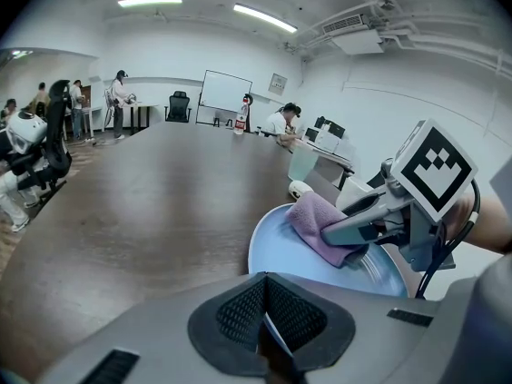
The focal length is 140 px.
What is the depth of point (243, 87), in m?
2.935
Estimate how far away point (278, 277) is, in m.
0.098
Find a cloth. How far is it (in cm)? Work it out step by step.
Location: (313, 221)
Endpoints: (309, 246), (341, 211)
Apparent size = √((341 − 309)² + (246 − 211)²) = 47 px
True size ≈ 6.9 cm
Depth = focal length × true size / apparent size = 140 × 6.9 / 47 = 20.6 cm
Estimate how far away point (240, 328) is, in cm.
6.6
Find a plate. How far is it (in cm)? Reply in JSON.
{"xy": [290, 255], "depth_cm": 18.0}
